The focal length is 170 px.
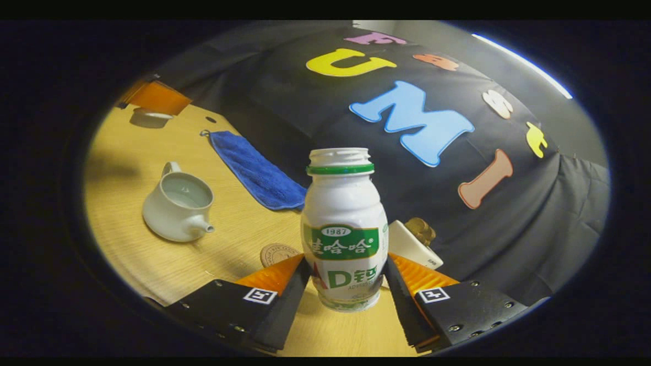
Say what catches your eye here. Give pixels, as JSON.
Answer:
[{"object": "water bottle", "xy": [342, 238]}]

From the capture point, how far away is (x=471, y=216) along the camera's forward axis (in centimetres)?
42.8

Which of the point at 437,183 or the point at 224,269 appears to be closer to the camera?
the point at 224,269

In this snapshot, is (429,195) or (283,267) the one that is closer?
(283,267)

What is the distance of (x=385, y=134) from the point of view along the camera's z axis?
1.600 feet

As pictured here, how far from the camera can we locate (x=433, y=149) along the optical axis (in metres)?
0.46

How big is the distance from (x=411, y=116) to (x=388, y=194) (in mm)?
320

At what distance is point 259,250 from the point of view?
0.20m

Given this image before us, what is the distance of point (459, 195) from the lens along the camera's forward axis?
44.3cm

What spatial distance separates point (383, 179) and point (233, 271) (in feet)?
1.55

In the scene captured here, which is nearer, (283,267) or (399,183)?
(283,267)

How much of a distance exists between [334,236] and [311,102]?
22.66 inches

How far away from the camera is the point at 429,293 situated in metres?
0.05

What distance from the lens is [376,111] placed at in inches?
19.25

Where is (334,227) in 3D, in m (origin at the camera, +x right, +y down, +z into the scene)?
(0.005, 0.029, 0.093)

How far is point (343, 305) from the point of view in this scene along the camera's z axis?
10.4 cm

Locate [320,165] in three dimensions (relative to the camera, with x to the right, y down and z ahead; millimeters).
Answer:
(-3, -12, 100)

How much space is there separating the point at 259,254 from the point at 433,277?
0.690 feet
